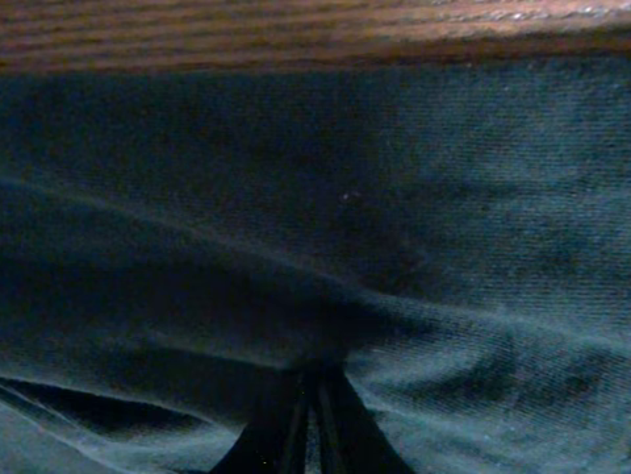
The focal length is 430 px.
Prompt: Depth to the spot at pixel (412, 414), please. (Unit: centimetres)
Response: 9.4 centimetres.

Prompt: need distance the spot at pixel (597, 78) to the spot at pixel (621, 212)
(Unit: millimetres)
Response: 24 millimetres.

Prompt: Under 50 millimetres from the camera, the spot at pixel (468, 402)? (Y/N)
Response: N.

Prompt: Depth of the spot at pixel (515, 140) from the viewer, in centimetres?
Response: 7.3 centimetres.

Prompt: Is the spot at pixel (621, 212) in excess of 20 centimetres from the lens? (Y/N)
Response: N.

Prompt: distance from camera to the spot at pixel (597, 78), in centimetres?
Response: 6.7 centimetres.

